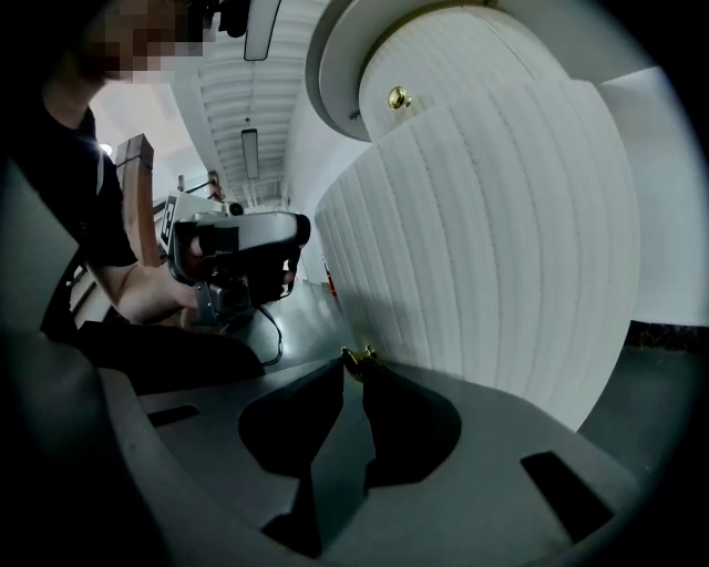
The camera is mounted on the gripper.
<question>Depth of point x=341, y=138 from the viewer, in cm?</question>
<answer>about 102.7 centimeters</answer>
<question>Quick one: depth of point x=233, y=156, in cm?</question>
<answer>about 201.0 centimeters</answer>
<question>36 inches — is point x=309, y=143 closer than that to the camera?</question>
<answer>no</answer>
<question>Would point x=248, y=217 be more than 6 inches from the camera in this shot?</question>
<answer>no</answer>
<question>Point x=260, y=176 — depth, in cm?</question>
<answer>about 269.8 centimeters</answer>
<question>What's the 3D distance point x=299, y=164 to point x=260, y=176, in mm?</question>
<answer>about 1419 millimeters</answer>
